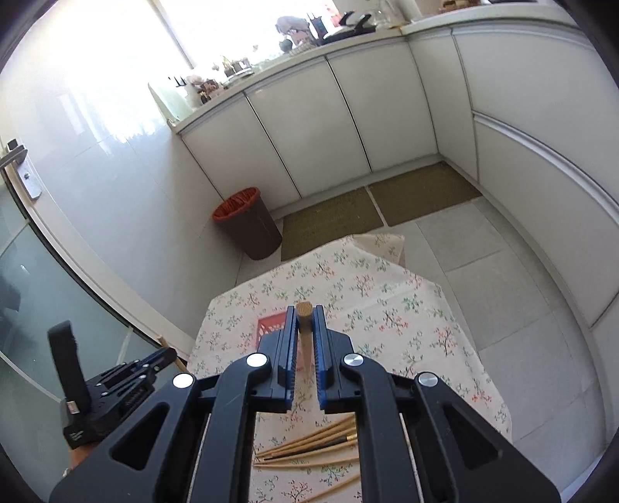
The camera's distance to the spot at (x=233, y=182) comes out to 119.3cm.
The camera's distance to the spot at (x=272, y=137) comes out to 103.4cm.
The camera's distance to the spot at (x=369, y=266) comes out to 51.9cm.
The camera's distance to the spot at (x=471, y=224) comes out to 77.3cm.
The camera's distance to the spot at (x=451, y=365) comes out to 30.0cm.
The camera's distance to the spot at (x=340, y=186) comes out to 124.6cm.
